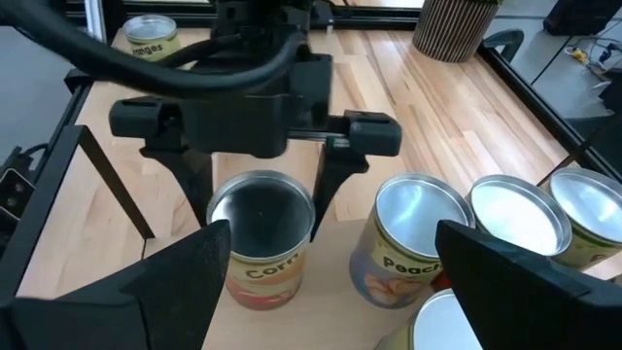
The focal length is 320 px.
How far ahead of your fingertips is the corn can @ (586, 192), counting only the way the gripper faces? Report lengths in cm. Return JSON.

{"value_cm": 12.4}

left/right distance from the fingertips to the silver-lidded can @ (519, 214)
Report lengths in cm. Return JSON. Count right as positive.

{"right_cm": 13.9}

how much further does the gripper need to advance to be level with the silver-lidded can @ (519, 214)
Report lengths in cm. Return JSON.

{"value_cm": 10.4}

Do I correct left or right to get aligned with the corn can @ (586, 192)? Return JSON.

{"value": "right"}

